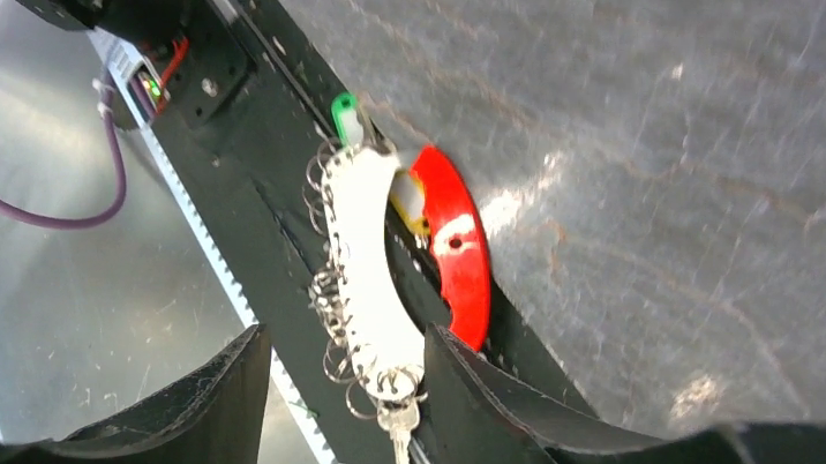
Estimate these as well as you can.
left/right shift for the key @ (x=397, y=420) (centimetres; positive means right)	2.7
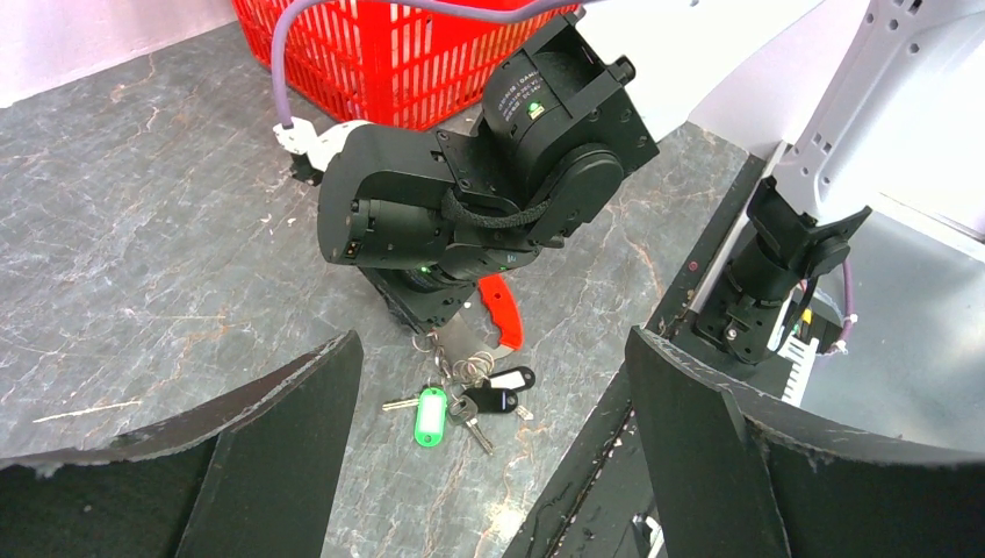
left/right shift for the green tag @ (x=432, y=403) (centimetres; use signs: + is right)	-5.3
